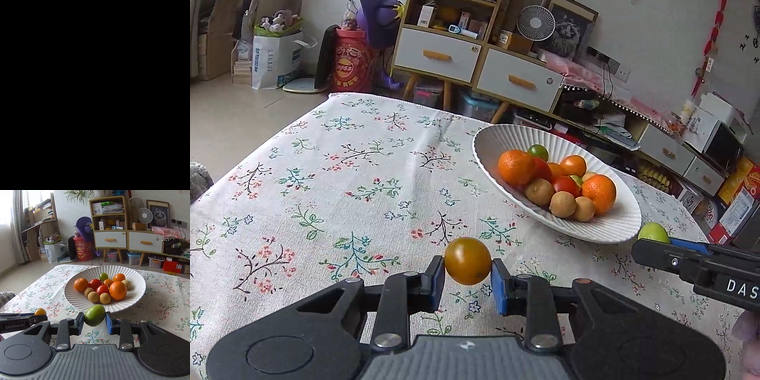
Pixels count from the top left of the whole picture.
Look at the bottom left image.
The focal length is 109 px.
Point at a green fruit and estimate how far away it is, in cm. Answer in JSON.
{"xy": [95, 317], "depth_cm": 13.0}
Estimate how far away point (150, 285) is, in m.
0.31
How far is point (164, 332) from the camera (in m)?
0.06
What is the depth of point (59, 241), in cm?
149.8
